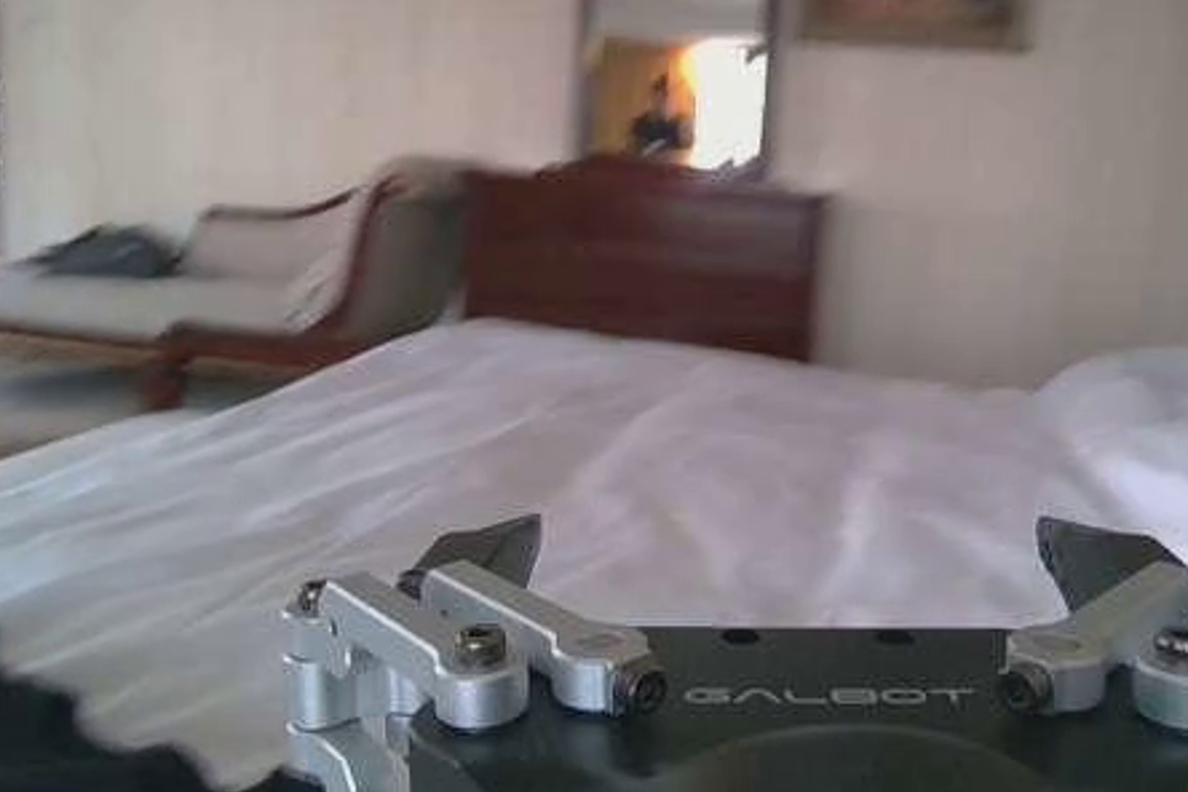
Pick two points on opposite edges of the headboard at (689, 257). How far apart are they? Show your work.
True span: about 109.1 cm
Edge pixels: (469, 229), (814, 273)
Span in the image = sqrt((814 - 469)^2 + (273 - 229)^2) = 348 px
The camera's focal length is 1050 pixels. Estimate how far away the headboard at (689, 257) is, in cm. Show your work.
Distance from the camera = focal length * true span / span in the image = 1050 * 109.1 / 348 = 329.2 cm
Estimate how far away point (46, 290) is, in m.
3.30
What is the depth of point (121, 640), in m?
0.63
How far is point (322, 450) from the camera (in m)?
1.05
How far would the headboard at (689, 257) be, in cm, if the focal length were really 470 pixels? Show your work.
Distance from the camera = focal length * true span / span in the image = 470 * 109.1 / 348 = 147.3 cm
